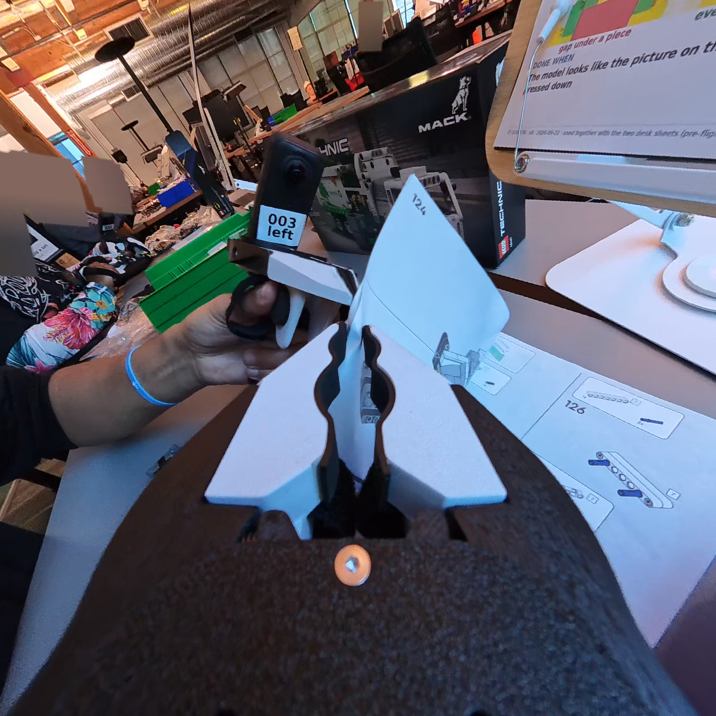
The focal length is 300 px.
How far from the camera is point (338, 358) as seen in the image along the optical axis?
12.1 centimetres

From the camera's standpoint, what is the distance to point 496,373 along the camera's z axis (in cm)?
26.0

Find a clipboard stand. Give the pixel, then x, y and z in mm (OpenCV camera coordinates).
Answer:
(620, 97), at (148, -148, 170)

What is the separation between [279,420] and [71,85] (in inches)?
306.96

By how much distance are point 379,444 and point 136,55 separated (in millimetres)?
7690

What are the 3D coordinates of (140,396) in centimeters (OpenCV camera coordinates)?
(-24.3, 4.4, 33.6)

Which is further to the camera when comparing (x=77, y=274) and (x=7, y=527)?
(x=77, y=274)

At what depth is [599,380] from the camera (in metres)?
0.22

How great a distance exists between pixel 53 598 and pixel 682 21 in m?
0.62

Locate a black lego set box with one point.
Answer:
(426, 155)

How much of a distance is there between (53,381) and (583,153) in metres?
0.58

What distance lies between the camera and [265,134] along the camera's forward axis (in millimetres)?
3951

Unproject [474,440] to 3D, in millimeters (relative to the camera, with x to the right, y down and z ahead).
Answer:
(30, 21, 76)

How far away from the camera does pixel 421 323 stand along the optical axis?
185mm

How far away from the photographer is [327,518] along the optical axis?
0.736ft

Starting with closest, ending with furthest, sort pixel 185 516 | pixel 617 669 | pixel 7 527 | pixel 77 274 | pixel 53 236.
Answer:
1. pixel 617 669
2. pixel 185 516
3. pixel 7 527
4. pixel 77 274
5. pixel 53 236

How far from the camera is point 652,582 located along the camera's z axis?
0.15 m

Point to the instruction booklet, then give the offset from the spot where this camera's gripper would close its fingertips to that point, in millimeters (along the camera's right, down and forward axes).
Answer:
[604, 445], offset (161, 72, 43)

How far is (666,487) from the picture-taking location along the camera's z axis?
0.17 m

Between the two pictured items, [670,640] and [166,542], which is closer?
[166,542]
